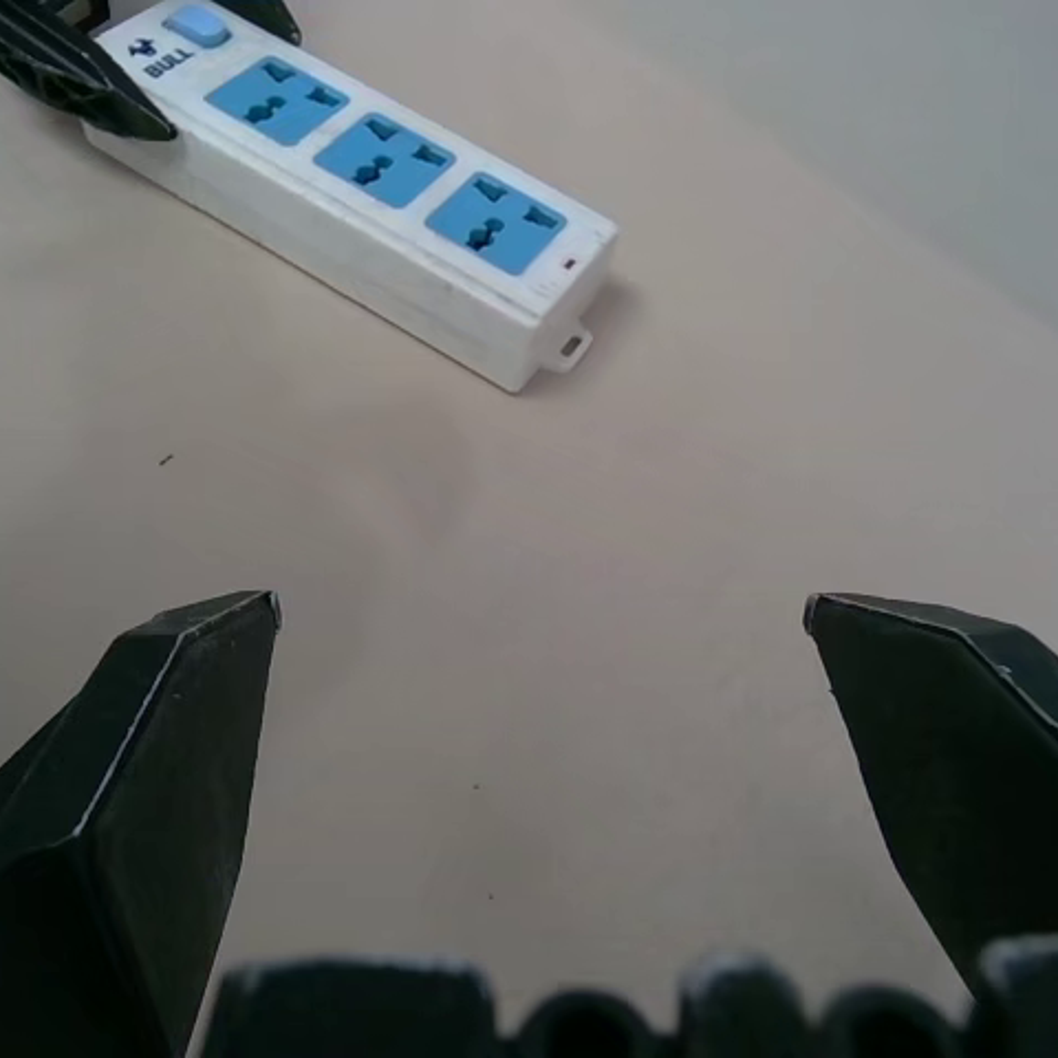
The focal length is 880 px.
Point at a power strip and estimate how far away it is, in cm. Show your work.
Pixel: (402, 214)
Edge pixels: (100, 40), (579, 317)
Span in the image = √((579 - 100)² + (317 - 40)²) = 553 px
True span ≈ 17.7 cm
Distance from the camera = focal length · true span / span in the image = 880 · 17.7 / 553 = 28.2 cm
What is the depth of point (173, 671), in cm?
7.1
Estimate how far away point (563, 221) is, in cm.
27.5
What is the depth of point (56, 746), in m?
0.064
